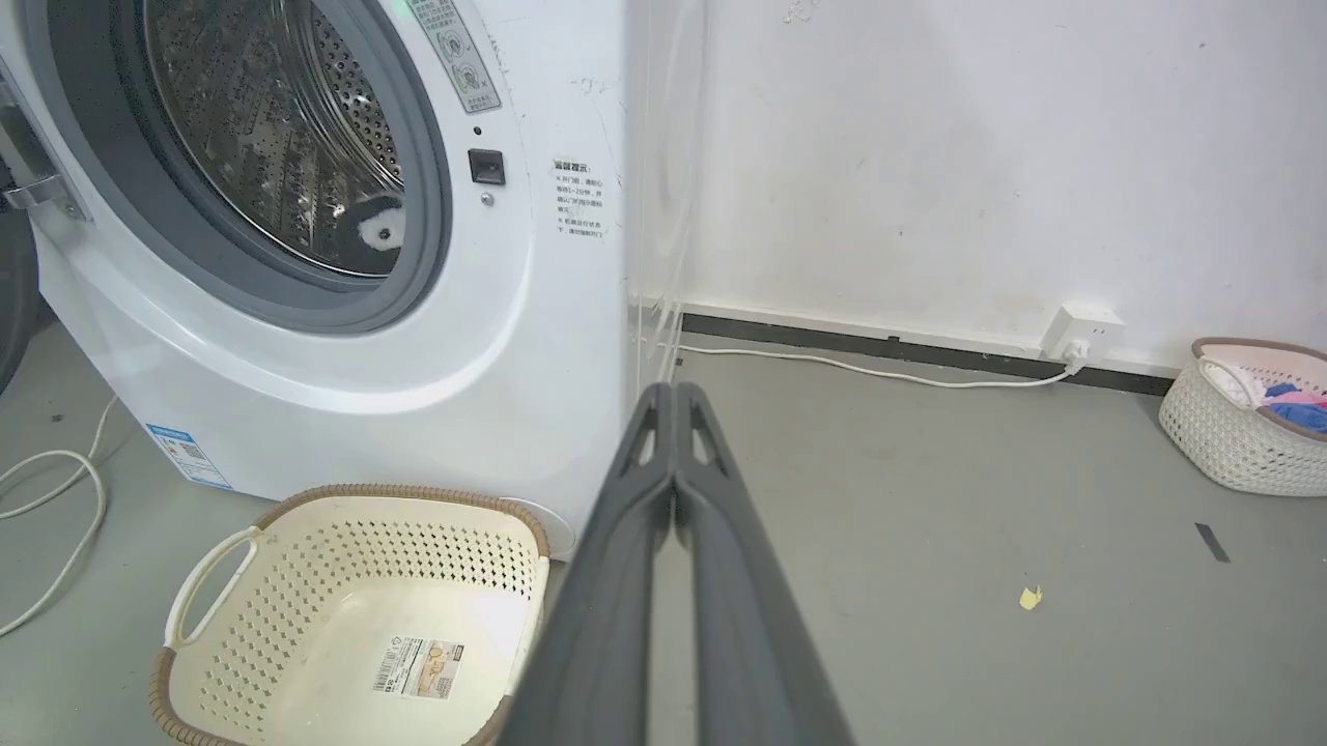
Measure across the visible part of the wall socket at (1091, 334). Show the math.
Actual size ≈ 13.6 cm
Endpoints: (1048, 329), (1122, 338)
Size in the image = √((1122 - 1048)² + (338 - 329)²) = 75 px
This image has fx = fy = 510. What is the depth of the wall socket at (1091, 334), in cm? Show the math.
Distance = focal length × actual size / size in the image = 510 × 13.6 / 75 = 92.5 cm
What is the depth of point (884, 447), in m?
0.836
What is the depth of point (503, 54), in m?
0.287
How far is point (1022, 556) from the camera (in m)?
0.697
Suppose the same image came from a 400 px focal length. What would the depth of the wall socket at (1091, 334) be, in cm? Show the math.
Distance = focal length × actual size / size in the image = 400 × 13.6 / 75 = 72.5 cm
